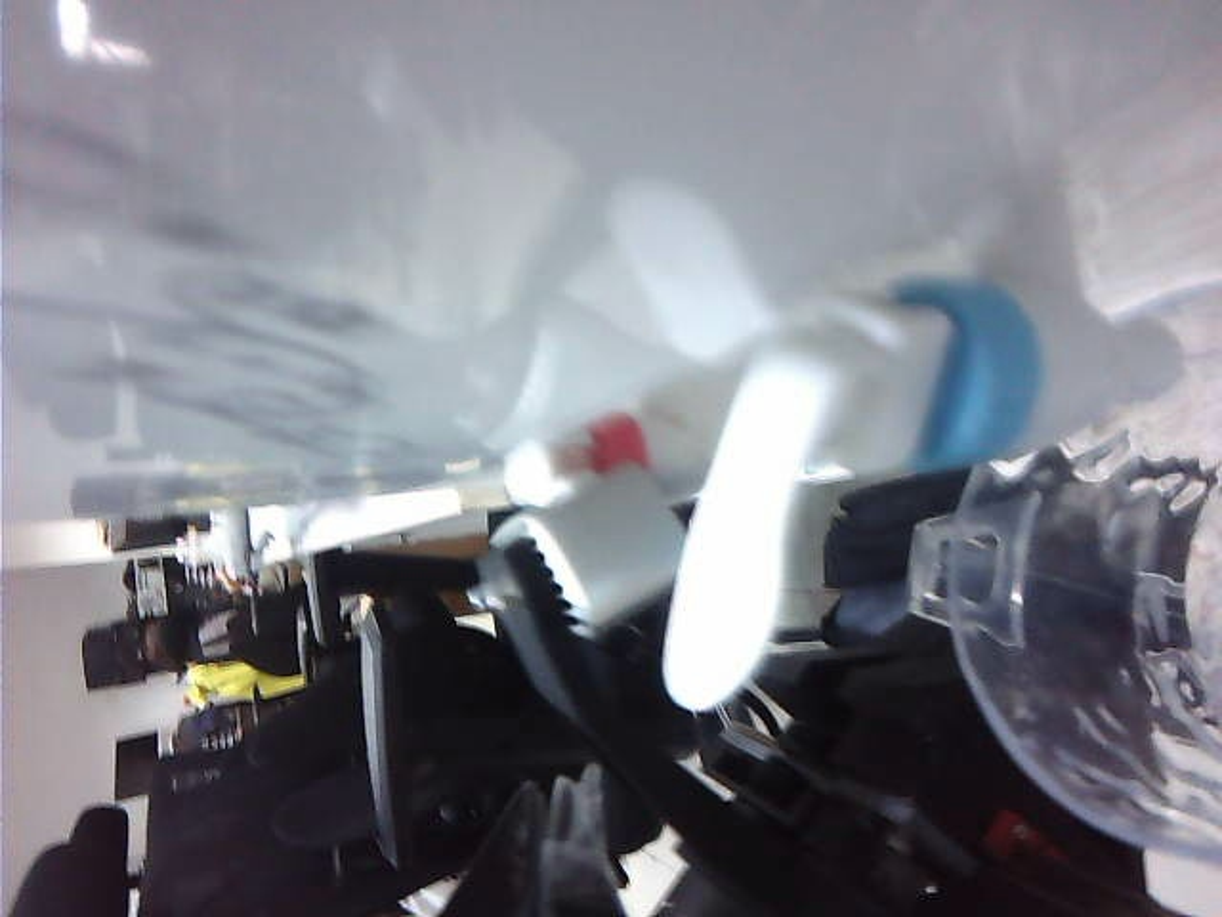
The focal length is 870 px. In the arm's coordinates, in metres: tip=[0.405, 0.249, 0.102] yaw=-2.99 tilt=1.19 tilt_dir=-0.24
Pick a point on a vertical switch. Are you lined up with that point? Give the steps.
Vertical switch: at (737, 535)
Spot straight below the gripper: (785, 741)
Gap right in the image ≈ -0.009 m
Gap up in the image ≈ 0.024 m
Image right, in the arm's axes = (cos(yaw), sin(yaw)) = (cos(-2.99), sin(-2.99)) = (-0.989, -0.151)
Image up, in the arm's axes = (-sin(yaw), cos(yaw)) = (0.151, -0.989)
Move = gap right * image right + gap up * image up = -0.009 * (-0.989, -0.151) + 0.024 * (0.151, -0.989) = (0.013, -0.022) m
Goal = tip + move = (0.405, 0.249) + (0.013, -0.022) = (0.418, 0.227) m
Distance to move = sqrt(0.013^2 + (-0.022)^2) = 0.026 m
Lined up (within 0.02 m)? 0.026 >= 0.02, so no
